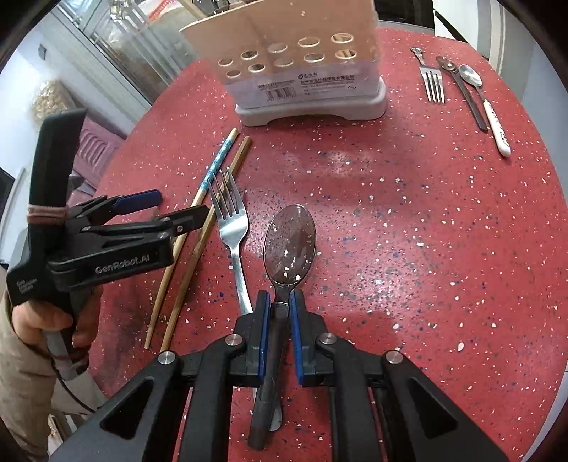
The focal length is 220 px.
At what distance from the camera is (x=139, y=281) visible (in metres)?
0.186

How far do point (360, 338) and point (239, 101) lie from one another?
0.221 meters

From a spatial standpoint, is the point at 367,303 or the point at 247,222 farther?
the point at 247,222

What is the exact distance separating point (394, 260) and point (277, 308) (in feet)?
0.245

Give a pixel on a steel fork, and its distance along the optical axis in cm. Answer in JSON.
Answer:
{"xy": [231, 227], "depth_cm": 16.2}

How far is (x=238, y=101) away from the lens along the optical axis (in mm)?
180

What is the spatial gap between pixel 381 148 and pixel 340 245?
87mm

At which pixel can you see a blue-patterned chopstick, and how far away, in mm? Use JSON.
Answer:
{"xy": [213, 167], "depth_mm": 193}

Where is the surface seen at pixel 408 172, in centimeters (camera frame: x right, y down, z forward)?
(9.5, -5.1, 13.2)

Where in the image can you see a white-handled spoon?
(486, 103)

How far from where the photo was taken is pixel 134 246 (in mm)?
103

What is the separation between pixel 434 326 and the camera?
95 mm

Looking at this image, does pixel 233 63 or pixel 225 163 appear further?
pixel 225 163

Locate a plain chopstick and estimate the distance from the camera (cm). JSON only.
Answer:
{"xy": [238, 156], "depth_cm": 18.8}

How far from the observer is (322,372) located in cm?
6.2

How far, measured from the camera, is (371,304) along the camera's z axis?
0.114 metres

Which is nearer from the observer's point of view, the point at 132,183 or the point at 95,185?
the point at 132,183

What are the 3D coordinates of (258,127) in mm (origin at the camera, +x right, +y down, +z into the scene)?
(-20, -118, 202)

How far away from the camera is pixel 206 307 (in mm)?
150

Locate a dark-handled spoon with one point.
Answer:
[462, 89]

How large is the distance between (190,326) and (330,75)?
8.74 inches

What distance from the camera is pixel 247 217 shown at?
16.2cm

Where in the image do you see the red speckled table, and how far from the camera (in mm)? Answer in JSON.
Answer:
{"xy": [408, 231], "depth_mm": 120}
